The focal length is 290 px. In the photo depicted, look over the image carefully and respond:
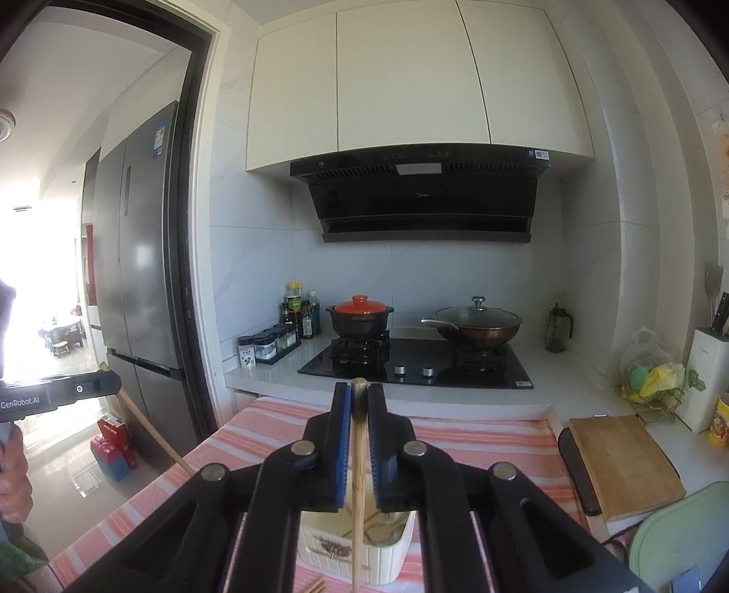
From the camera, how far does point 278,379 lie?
87.4 cm

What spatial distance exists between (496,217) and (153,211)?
1.29 meters

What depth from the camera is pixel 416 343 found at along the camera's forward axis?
3.877 feet

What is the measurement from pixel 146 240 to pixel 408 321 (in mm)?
1161

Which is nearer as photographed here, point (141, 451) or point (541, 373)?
point (541, 373)

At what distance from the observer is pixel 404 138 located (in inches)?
32.35

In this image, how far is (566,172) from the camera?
874 mm

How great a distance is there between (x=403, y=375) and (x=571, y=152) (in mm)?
929

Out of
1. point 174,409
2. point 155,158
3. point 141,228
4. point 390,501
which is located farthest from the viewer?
point 174,409

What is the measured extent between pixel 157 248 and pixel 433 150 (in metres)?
1.00

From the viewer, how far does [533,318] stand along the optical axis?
1.13 meters

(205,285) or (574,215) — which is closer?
(205,285)

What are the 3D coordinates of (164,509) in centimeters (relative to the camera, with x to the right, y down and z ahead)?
(-4.6, 4.9, 4.1)

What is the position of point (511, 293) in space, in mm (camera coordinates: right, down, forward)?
(638, -20, 1148)

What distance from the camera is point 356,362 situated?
3.252 feet

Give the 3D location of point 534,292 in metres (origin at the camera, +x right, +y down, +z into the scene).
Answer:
(0.740, -0.025, 1.115)

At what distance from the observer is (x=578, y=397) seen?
62.5 cm

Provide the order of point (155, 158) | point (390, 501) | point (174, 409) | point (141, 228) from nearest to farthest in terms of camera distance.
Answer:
1. point (390, 501)
2. point (155, 158)
3. point (141, 228)
4. point (174, 409)

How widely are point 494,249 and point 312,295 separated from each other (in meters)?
0.85

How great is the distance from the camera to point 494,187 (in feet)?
3.07

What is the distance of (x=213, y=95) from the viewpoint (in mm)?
726

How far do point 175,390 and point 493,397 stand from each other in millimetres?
1128
